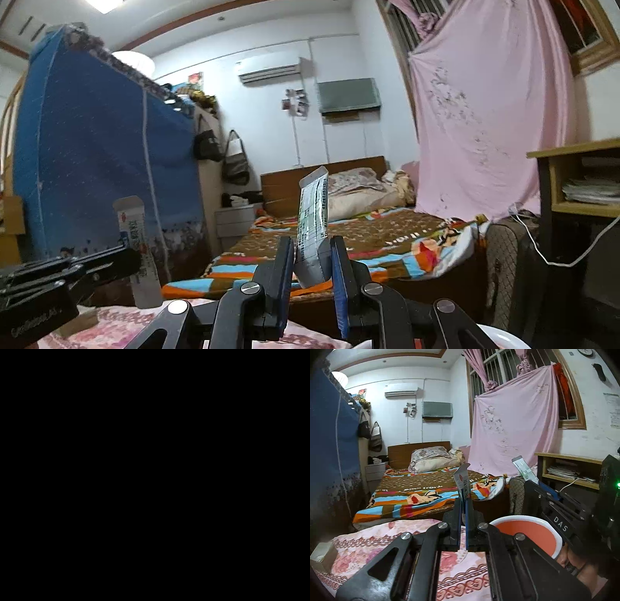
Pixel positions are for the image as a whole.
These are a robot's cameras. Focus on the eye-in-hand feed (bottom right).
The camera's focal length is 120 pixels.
Work out whether pixel [442, 570] or the colourful blanket at [419, 496] is the more distant one.
the colourful blanket at [419, 496]
From this vantage point, how far off is pixel [454, 391]?
2.37 m
Is pixel [544, 422] at a shallower depth than pixel [436, 432]?
yes
I want to know how far pixel [465, 389] is from the colourful blanket at [419, 496].
2.16 m
Compute the depth of pixel [410, 450] in camera coordinates.
2.33 m
